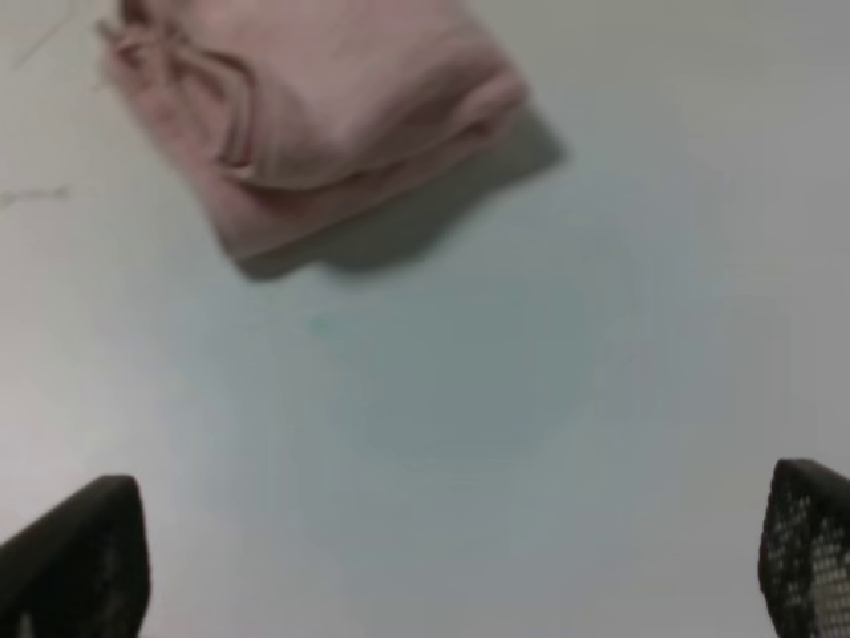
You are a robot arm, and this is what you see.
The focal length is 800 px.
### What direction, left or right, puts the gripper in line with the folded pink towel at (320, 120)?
left

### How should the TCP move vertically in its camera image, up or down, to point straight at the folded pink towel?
up

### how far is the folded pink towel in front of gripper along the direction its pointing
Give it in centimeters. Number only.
30

